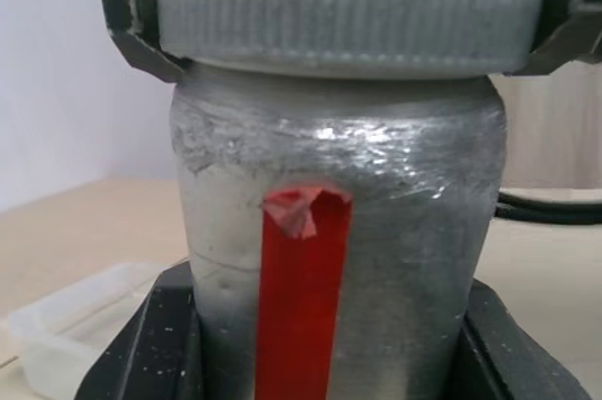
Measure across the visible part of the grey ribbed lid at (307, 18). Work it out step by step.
Actual size ≈ 4.3 cm
Edges: (160, 13), (534, 28)
Size in pixels = √((534 - 160)² + (28 - 13)²) = 374 px
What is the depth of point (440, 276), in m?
0.063
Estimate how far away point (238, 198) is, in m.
0.061
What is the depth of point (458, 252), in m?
0.063
